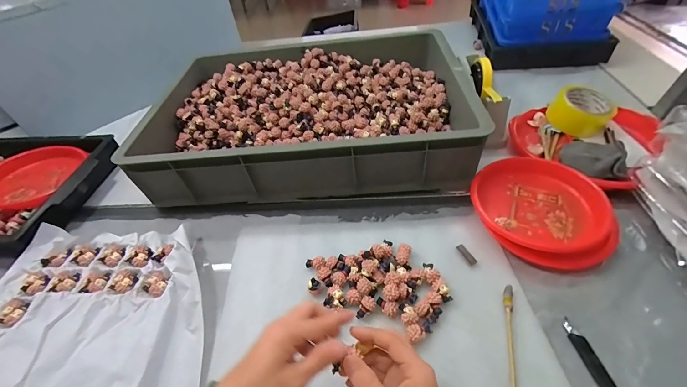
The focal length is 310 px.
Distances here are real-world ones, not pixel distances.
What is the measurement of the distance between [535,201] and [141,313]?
593 millimetres

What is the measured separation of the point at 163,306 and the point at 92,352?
8.7 cm

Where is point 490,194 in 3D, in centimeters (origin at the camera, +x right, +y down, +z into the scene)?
(23.9, 0.1, 50.6)

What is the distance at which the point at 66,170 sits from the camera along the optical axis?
0.679 metres

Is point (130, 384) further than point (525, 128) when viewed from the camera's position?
No

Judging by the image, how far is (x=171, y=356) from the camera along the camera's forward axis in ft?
1.265

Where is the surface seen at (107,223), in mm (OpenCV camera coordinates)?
(-434, 56, 573)

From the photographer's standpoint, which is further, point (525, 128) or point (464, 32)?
point (464, 32)

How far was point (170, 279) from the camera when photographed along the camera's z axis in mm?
453

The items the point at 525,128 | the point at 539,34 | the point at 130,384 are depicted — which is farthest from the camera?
the point at 539,34

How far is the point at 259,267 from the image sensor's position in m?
0.472

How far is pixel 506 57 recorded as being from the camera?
0.795 meters

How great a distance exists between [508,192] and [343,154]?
275 mm

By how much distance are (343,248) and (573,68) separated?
767mm

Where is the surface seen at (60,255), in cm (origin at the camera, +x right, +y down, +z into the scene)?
(-45.8, 10.1, 50.5)

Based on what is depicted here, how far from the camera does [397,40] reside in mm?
751

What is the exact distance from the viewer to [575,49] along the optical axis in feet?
2.531

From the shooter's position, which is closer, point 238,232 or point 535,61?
point 238,232

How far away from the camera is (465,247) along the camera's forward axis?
45.7 centimetres

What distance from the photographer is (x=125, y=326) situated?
1.335 feet

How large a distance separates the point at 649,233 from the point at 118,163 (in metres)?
0.816

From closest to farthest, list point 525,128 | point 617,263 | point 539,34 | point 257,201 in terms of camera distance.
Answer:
point 617,263 < point 257,201 < point 525,128 < point 539,34

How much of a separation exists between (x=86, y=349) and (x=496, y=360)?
49.3 centimetres
